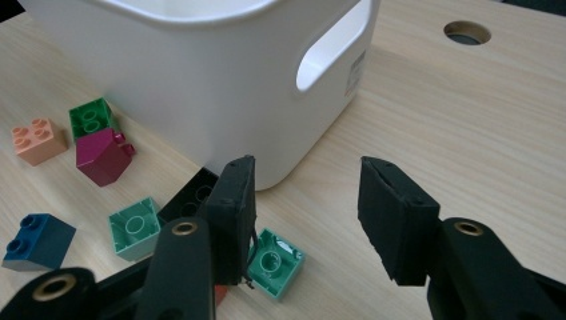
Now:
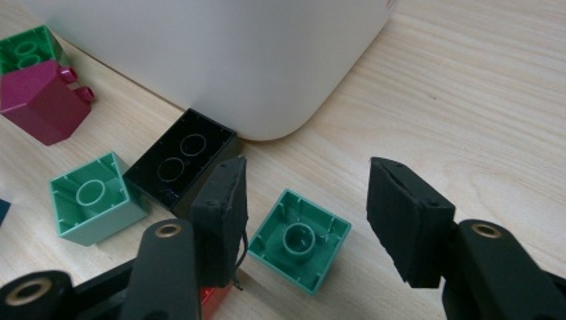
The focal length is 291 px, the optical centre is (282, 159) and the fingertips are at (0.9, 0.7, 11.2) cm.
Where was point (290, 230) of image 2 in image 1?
[265, 255]
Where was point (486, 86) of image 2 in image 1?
[421, 151]
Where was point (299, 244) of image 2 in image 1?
[272, 265]
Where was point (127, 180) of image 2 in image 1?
[159, 217]
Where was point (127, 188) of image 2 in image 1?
[159, 223]
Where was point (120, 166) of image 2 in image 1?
[155, 206]
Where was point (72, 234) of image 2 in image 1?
[123, 253]
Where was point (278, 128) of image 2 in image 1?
[266, 179]
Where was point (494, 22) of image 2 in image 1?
[435, 99]
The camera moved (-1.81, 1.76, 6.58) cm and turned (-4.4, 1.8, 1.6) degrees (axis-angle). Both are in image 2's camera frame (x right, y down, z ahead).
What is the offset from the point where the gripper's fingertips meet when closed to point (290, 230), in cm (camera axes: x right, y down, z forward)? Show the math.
In image 1: (265, 255)
Lens distortion: small
With the camera's turn undone = (265, 255) rotated by (4.4, -1.8, -1.6) degrees = (259, 232)
Parallax in x = 259 - 290 = -31 px
Pixels from centre = 259 - 282 = -23 px
Depth = (focal length × move right - pixels from centre × move ahead) / parallax = (291 × (-1.81) - (-23) × 6.58) / (-31) = (-526.71 - (-151.34)) / (-31) = -375.37 / (-31) = 12.1 cm
Right of the camera = (x - centre x) × depth / focal length = (290 - 282) × 12.1 / 291 = 0.3 cm
Down from the camera = (y - centre y) × depth / focal length = (230 - 159) × 12.1 / 291 = 3.0 cm
Offset = (right, down, depth) - fingertips = (0.3, 3.0, 12.1) - (0.9, 0.7, 11.2) = (-0.6, 2.3, 0.9) cm
Between the fingers? no
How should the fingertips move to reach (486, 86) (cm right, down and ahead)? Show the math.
In image 1: (421, 151)
Lens distortion: small
With the camera's turn undone = (421, 151) rotated by (4.4, -1.8, -1.6) degrees = (410, 125)
Parallax in x = 410 - 486 = -76 px
Pixels from centre = 410 - 282 = 128 px
Depth = (focal length × move right - pixels from centre × move ahead) / parallax = (291 × (-1.81) - 128 × 6.58) / (-76) = (-526.71 - 842.24) / (-76) = -1368.95 / (-76) = 18.0 cm
Right of the camera ≈ 12.8 cm
Down from the camera ≈ -4.6 cm
Offset = (right, down, depth) - fingertips = (12.8, -4.6, 18.0) - (0.9, 0.7, 11.2) = (11.9, -5.3, 6.8) cm
Between the fingers? no
